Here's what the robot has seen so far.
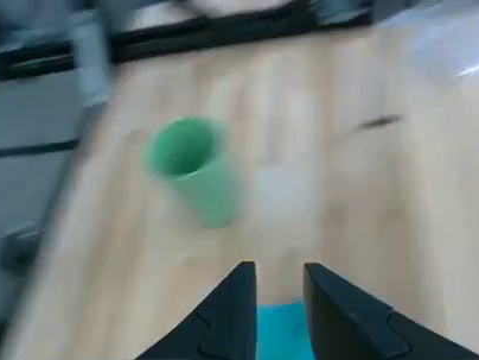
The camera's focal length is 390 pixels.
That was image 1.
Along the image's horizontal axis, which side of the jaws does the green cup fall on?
left

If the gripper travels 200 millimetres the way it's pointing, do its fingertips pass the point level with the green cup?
No

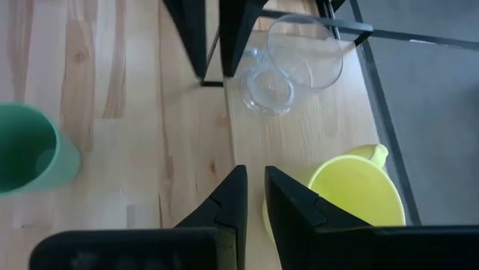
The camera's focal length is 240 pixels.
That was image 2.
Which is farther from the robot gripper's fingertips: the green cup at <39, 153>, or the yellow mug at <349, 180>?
green cup

